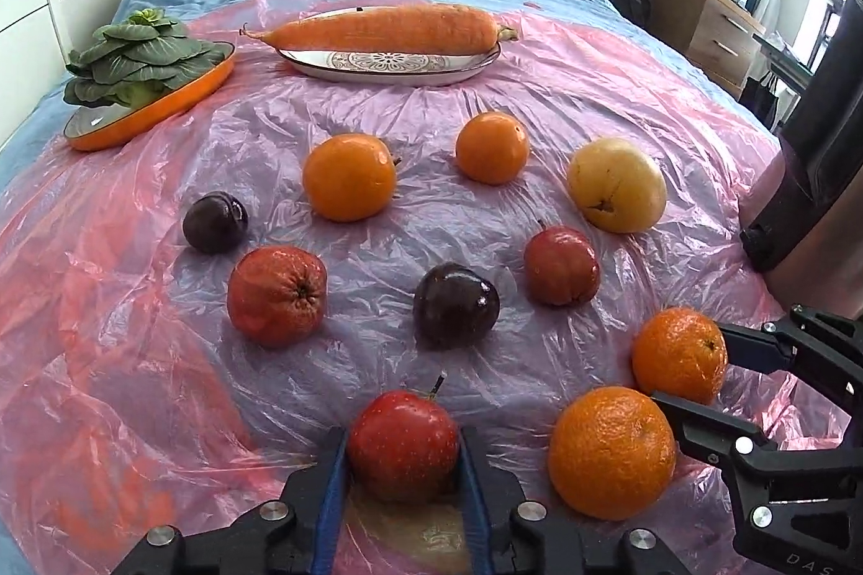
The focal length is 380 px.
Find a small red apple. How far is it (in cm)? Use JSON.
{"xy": [402, 445], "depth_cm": 9.9}
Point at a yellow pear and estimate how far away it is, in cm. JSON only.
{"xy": [616, 184], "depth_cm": 14.7}
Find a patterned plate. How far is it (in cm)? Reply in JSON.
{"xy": [390, 62], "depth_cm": 23.8}
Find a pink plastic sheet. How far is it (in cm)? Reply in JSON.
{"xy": [85, 307], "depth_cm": 11.5}
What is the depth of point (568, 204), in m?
0.171
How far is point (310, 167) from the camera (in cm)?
14.5
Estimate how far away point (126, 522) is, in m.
0.086
